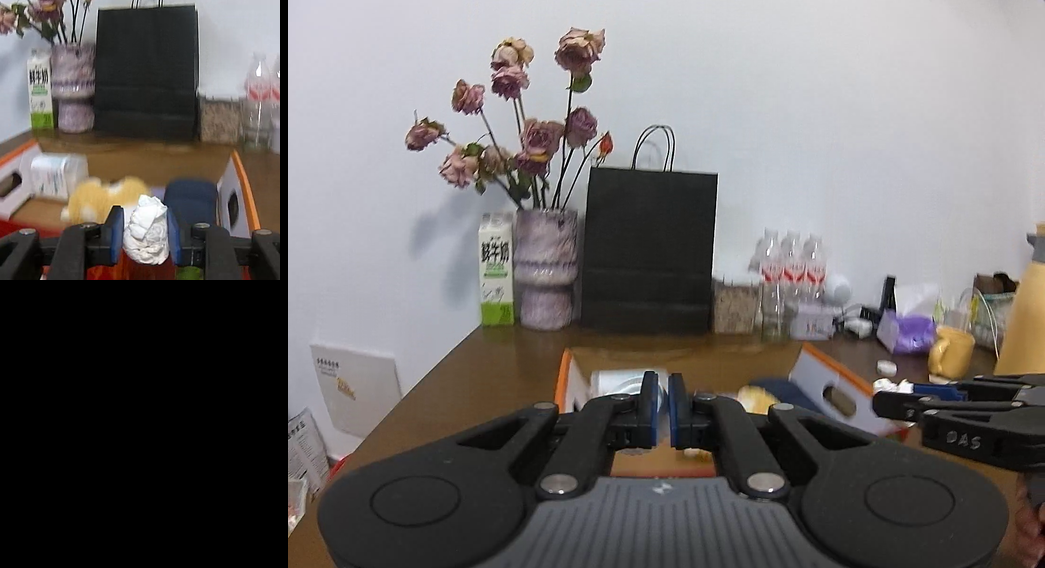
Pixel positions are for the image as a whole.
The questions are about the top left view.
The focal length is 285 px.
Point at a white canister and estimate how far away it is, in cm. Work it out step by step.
Pixel: (57, 175)
Endpoints: (58, 200), (60, 153)
Size in the image = √((60 − 58)² + (200 − 153)²) = 47 px
Real size ≈ 6.9 cm
Depth = focal length × real size / size in the image = 285 × 6.9 / 47 = 41.8 cm
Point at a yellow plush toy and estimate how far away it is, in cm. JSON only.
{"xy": [102, 198], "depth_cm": 31.9}
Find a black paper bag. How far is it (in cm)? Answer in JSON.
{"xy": [146, 72], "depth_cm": 66.8}
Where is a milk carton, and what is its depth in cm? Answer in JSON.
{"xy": [39, 95], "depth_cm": 77.9}
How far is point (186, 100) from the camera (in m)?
0.657
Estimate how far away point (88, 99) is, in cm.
75.1
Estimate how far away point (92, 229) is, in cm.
10.0
